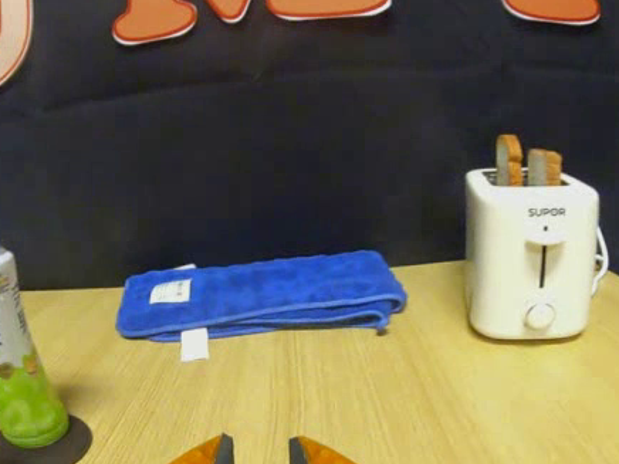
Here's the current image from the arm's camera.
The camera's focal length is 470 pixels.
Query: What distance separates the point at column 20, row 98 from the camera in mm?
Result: 600 millimeters
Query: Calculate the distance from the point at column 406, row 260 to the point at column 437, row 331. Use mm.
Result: 201 millimeters
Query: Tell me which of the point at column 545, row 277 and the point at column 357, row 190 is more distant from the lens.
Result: the point at column 357, row 190
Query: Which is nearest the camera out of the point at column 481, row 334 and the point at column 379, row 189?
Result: the point at column 481, row 334
